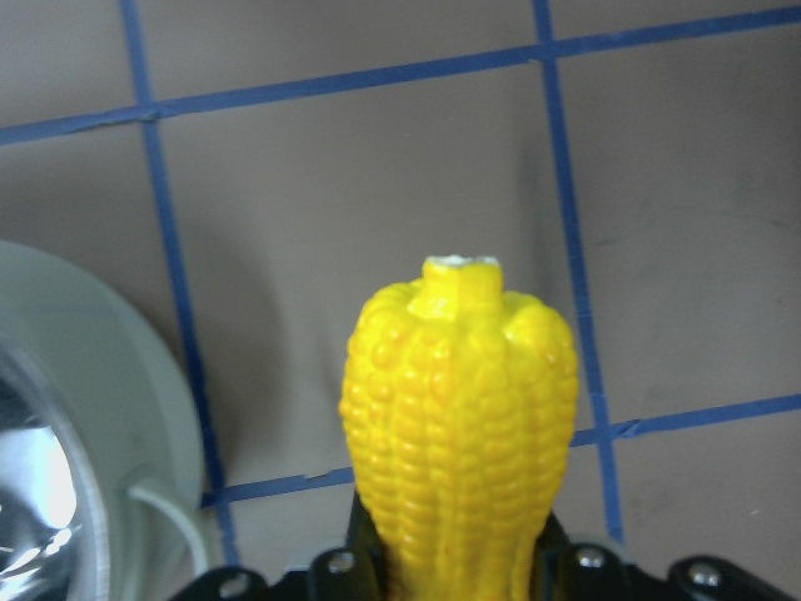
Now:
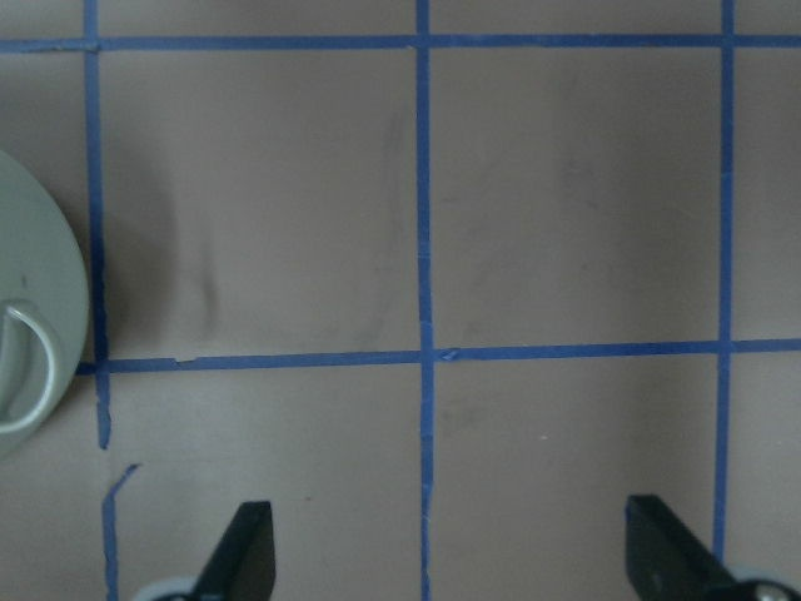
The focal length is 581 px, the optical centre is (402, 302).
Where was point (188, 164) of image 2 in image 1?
[287, 242]
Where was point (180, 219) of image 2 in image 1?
[286, 309]
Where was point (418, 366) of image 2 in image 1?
[595, 447]
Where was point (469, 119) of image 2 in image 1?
[621, 138]
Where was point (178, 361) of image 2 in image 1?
[308, 477]
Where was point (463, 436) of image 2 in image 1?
[657, 523]
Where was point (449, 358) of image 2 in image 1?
[630, 433]
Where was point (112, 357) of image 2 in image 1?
[230, 483]
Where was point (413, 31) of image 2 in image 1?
[534, 40]
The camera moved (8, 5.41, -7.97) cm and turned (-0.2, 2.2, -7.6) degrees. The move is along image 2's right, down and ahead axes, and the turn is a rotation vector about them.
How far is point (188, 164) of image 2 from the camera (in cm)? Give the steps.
Match in image 1: (287, 242)
Lens distortion: small
Corrected for the turn = (287, 242) rotated by (0.2, -2.2, 7.6) degrees = (273, 223)
Disparity in x = 273 - 188 = 85 px
Pixels from centre = 273 - 402 = -129 px
Depth = (focal length · move right - pixels from centre · move ahead) / disparity = (581 · 8 - (-129) · (-7.97)) / 85 = (4648 - 1028.13) / 85 = 3619.87 / 85 = 42.6 cm
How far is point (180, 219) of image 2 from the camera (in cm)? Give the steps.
Match in image 1: (286, 309)
Lens distortion: small
Corrected for the turn = (286, 309) rotated by (0.2, -2.2, 7.6) degrees = (263, 290)
Disparity in x = 263 - 180 = 83 px
Pixels from centre = 263 - 402 = -139 px
Depth = (focal length · move right - pixels from centre · move ahead) / disparity = (581 · 8 - (-139) · (-7.97)) / 83 = (4648 - 1107.83) / 83 = 3540.17 / 83 = 42.7 cm
